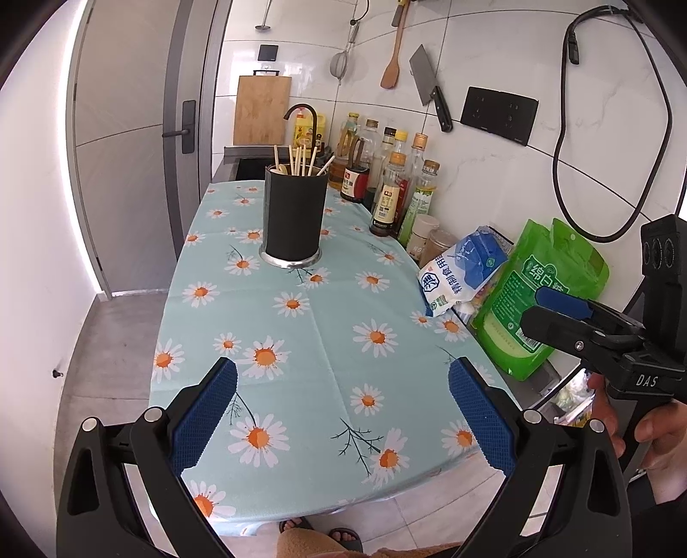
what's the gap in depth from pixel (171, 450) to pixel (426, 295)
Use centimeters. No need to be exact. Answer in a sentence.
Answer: Relative to the camera, pixel (426, 295) is deeper than pixel (171, 450) by 40 centimeters.
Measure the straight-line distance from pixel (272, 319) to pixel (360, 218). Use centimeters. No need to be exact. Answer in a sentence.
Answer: The segment joining pixel (272, 319) and pixel (360, 218) has a length of 42 centimeters.
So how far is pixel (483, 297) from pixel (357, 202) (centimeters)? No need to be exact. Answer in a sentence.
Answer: Measured in 3D, the distance from pixel (483, 297) to pixel (357, 202) is 50 centimeters.
